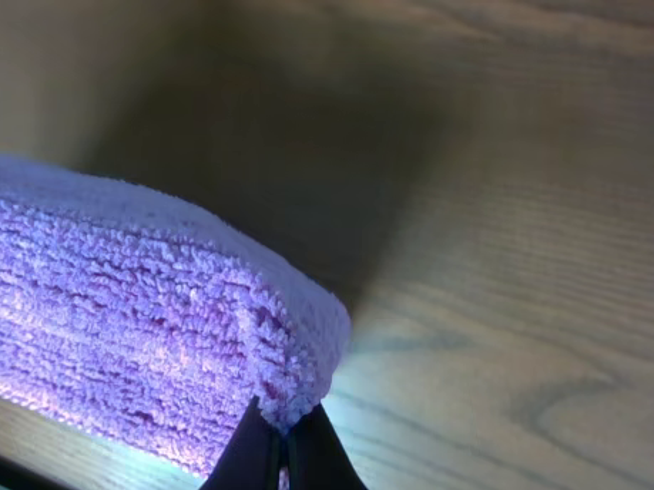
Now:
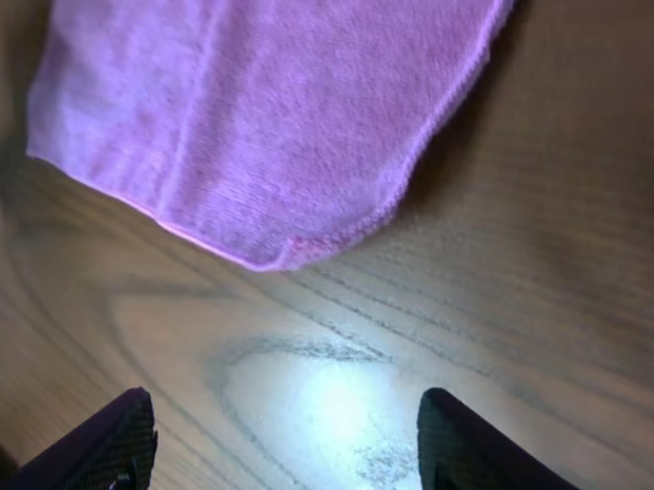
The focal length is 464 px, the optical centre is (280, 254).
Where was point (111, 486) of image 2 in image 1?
on the gripper
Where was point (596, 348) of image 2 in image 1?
[409, 271]
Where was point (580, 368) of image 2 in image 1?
[402, 282]
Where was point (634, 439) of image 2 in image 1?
[427, 315]
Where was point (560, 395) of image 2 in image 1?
[393, 298]
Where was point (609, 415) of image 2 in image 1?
[416, 305]
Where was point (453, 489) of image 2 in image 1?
on the gripper
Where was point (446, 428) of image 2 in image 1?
on the gripper
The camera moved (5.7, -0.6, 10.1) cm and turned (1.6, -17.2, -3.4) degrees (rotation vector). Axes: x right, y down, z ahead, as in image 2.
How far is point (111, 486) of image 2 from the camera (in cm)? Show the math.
Same point in image 1: it moves with the camera, so can't triangulate
Depth by eye ~ 7.6 cm
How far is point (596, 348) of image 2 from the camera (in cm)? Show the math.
Same point in image 1: (409, 271)
Lens distortion: small
With the camera's turn undone = (409, 271) rotated by (-1.6, 17.2, 3.4) degrees = (577, 301)
Shift in y = 301 - 348 = -47 px
Pixels from centre = 301 - 254 = 47 px
Depth = (focal length * move down - pixels from centre * move ahead) / shift = (464 * (-0.6) - 47 * 10.1) / (-47) = (-278.4 - 474.7) / (-47) = -753.1 / (-47) = 16.0 cm
